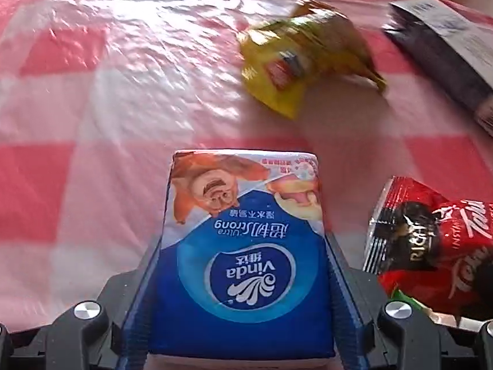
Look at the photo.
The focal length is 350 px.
Question: How wide does the hand have to open to take the blue tissue pack? Use cm. Just the number.
Answer: 5.1

Question: Compute the depth of the crinkled red snack bag in camera coordinates. Use cm. Just the number.
Answer: 10.8

